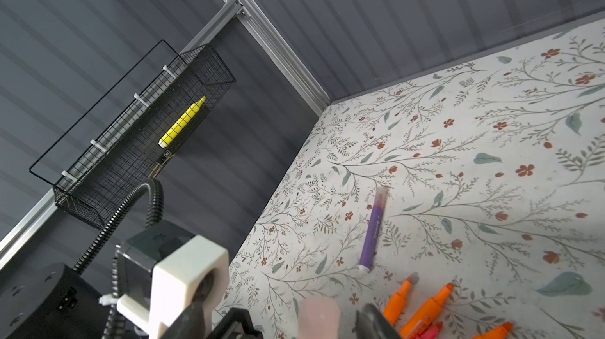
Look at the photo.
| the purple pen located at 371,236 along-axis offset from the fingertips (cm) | 23.6 |
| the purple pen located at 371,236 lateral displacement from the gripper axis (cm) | right by 12.5 |
